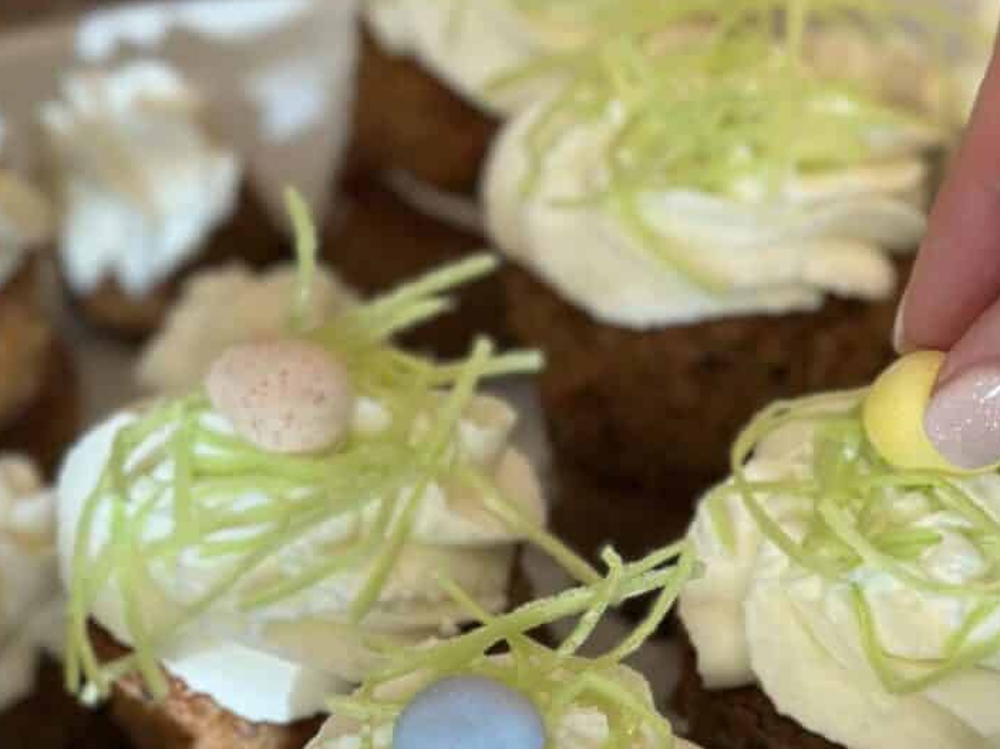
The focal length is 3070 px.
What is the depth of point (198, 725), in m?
0.420
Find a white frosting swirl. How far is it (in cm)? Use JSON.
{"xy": [972, 705], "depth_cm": 38.4}
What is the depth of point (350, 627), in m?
0.404
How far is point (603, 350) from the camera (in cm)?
46.9
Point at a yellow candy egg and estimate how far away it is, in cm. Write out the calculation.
Pixel: (906, 414)
Opposite edges: (902, 354), (909, 468)
Span in the image = √((909 − 902)² + (468 − 354)²) = 114 px
Actual span ≈ 1.4 cm
Distance from the camera = focal length × actual span / span in the image = 3070 × 1.4 / 114 = 37.7 cm
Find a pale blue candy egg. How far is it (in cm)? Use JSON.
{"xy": [468, 741], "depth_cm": 34.4}
